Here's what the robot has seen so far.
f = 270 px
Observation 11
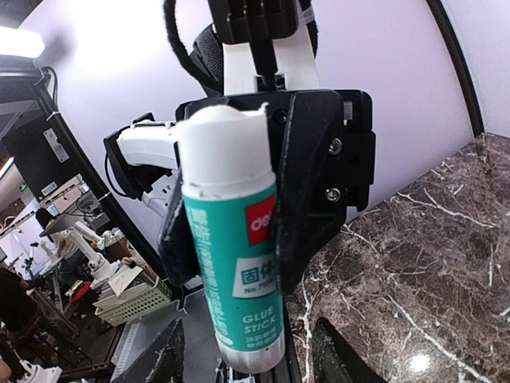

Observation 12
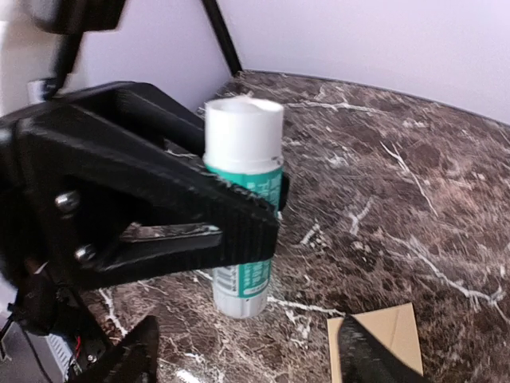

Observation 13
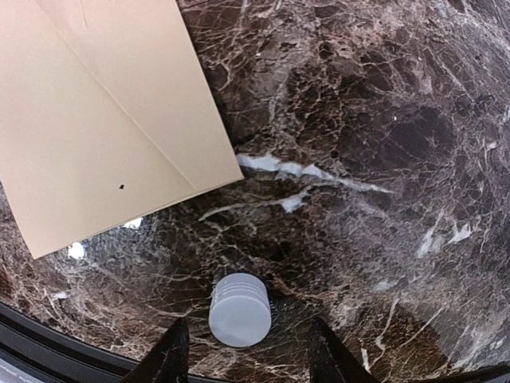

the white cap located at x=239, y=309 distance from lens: 92 mm
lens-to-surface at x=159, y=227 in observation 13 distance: 107 mm
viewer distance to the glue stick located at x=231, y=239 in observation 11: 60 mm
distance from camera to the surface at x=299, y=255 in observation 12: 367 mm
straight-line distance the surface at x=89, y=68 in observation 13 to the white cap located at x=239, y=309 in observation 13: 111 mm
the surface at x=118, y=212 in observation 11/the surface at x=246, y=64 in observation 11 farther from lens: the surface at x=118, y=212 in observation 11
